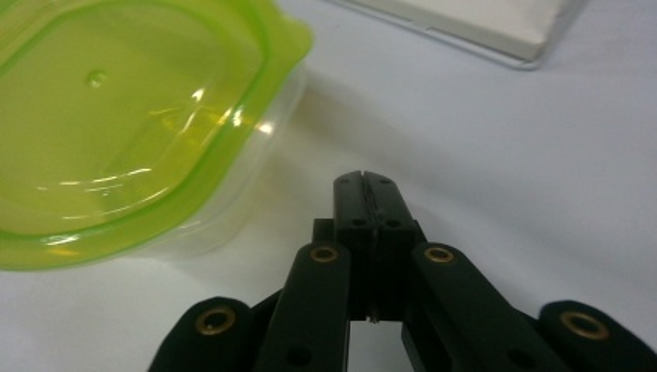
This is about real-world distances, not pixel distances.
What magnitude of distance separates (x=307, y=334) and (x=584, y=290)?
117mm

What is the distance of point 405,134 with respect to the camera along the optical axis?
5.92 inches

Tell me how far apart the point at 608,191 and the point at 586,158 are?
1.5cm

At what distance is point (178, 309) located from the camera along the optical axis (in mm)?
123

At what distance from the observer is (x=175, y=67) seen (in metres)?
0.14

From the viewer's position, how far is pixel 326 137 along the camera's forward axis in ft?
0.50

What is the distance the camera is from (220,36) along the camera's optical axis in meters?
0.14

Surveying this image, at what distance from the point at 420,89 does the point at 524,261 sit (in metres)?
0.09

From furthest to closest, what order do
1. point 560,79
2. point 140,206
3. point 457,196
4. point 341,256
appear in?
point 560,79 → point 457,196 → point 140,206 → point 341,256

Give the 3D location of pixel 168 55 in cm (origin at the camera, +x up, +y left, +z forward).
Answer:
(5.7, 7.0, 14.6)

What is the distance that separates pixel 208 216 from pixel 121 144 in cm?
4.2

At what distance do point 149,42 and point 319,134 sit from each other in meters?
0.09

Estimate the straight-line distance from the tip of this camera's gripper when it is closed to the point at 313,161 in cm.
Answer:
4.1

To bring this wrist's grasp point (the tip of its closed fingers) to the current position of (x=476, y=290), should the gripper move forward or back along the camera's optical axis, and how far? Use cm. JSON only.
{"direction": "back", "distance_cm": 5.1}

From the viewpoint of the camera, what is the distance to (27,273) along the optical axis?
13.1 cm

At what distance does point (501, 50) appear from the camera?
0.16m

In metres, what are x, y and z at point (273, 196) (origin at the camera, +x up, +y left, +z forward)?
(-0.004, 0.023, 0.141)

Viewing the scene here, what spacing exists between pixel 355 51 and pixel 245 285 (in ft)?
0.41

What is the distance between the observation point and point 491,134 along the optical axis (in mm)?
148

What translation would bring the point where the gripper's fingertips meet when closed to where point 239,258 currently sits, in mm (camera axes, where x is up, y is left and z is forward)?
(-21, 43, 18)

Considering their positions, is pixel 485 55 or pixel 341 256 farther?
pixel 485 55

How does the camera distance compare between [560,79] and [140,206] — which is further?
[560,79]

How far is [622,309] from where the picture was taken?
115mm

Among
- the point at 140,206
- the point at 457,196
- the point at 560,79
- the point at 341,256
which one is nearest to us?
the point at 341,256

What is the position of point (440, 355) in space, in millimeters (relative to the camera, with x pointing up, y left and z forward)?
(-31, -20, 60)

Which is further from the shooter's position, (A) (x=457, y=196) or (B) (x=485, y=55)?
(B) (x=485, y=55)

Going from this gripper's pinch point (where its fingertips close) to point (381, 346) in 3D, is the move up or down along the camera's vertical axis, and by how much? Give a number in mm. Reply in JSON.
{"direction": "down", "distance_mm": 48}
